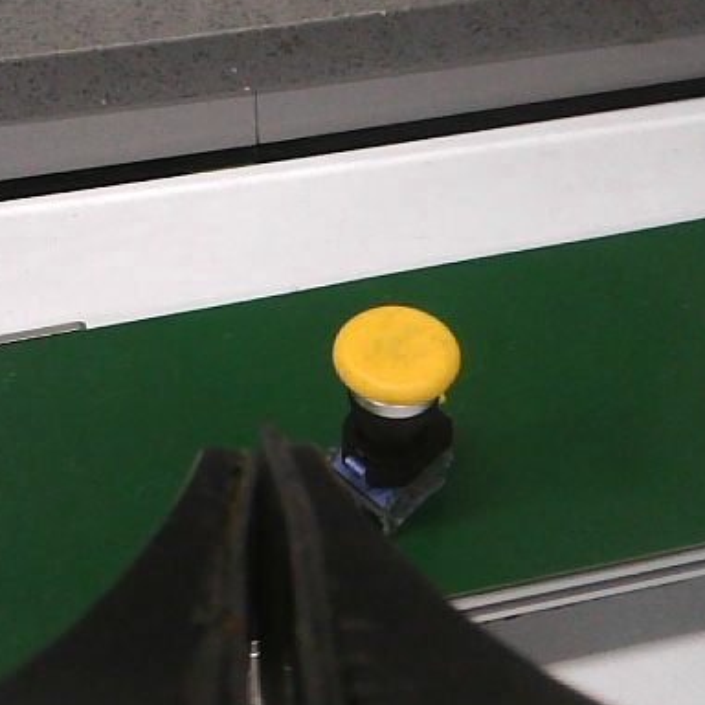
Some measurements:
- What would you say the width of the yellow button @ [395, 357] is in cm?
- 3.6 cm
